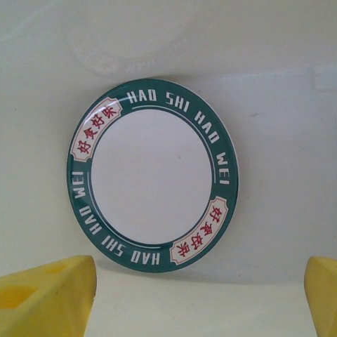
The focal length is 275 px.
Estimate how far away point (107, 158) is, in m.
0.276
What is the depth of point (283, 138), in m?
0.237
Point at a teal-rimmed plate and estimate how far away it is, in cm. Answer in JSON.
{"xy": [149, 172], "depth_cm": 26.2}
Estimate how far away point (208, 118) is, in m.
0.235
